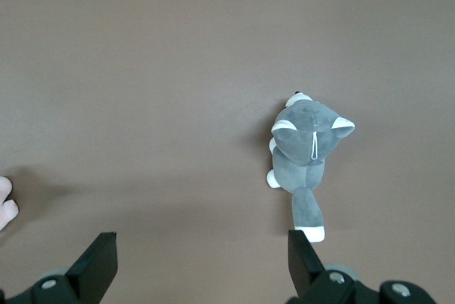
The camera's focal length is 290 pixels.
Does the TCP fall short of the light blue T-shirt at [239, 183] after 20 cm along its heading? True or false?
Not in this picture.
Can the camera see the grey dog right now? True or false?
True.
